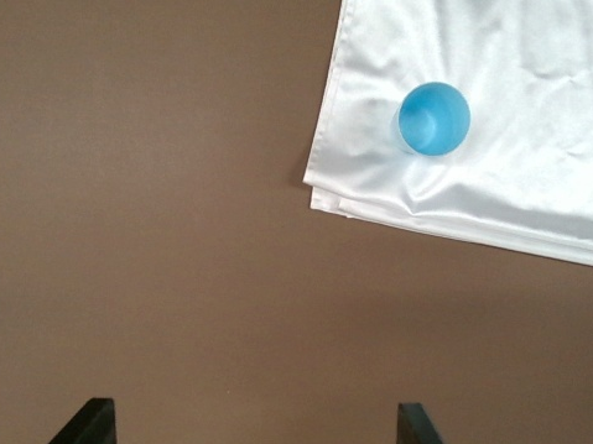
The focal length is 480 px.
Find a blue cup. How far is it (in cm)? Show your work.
Pixel: (433, 119)
Edges: (433, 83), (433, 155)
Size in the image = 155 - 83 = 72 px
Actual size ≈ 7.9 cm
Depth = focal length * actual size / size in the image = 480 * 7.9 / 72 = 52.7 cm
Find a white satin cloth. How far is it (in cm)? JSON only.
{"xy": [554, 36], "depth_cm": 56.0}
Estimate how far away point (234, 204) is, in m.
0.585
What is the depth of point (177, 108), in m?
0.572
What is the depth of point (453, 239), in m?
0.589
